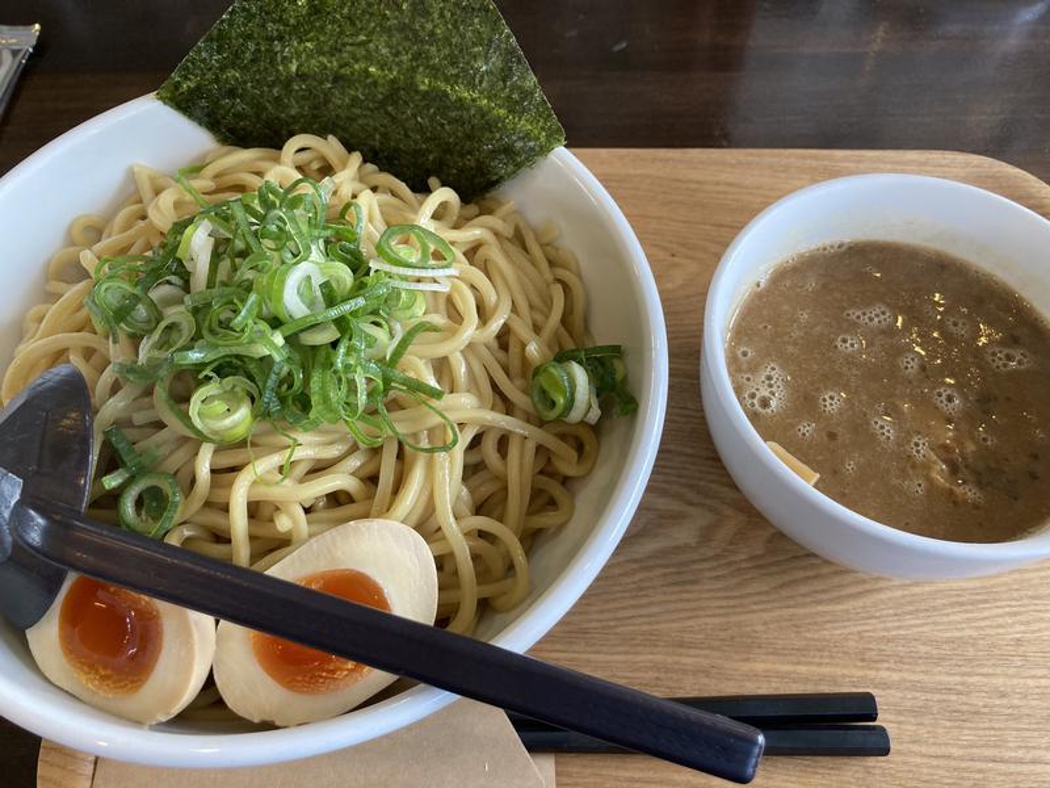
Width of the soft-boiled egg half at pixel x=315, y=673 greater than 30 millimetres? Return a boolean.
true
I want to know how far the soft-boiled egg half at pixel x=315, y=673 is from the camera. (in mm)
286
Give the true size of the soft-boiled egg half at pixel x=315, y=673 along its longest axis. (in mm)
64
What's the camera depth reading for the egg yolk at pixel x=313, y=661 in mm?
287
